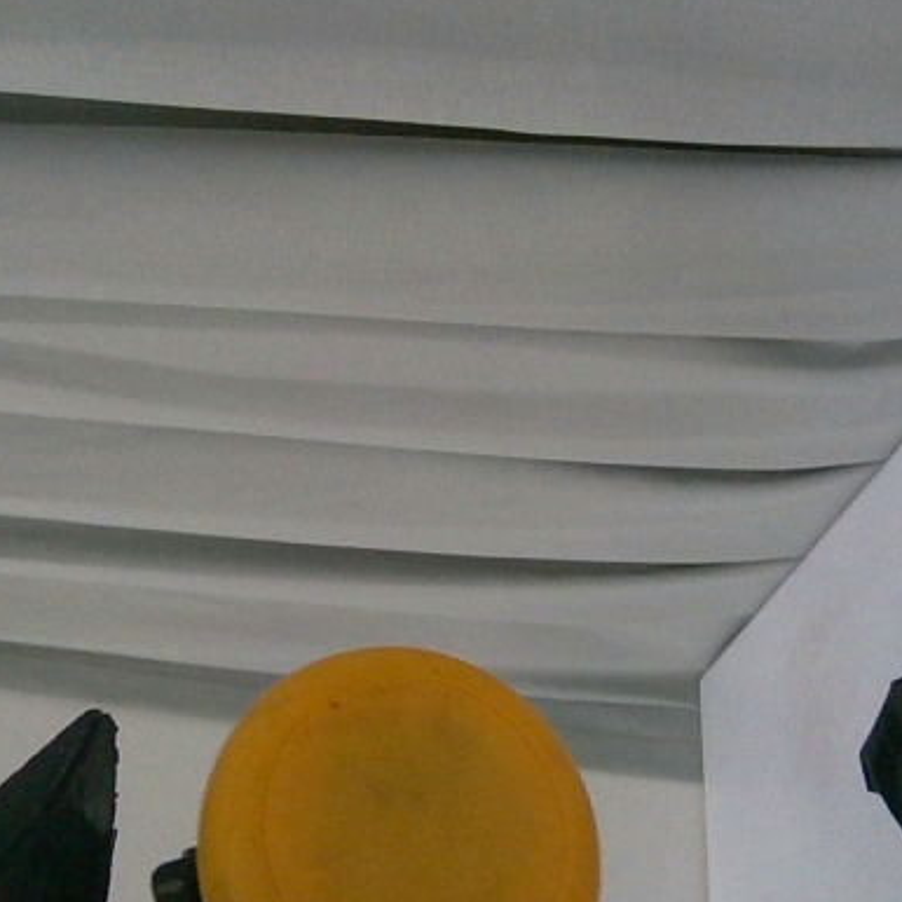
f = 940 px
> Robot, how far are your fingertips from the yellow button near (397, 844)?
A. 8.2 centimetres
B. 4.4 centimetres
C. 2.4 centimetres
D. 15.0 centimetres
C.
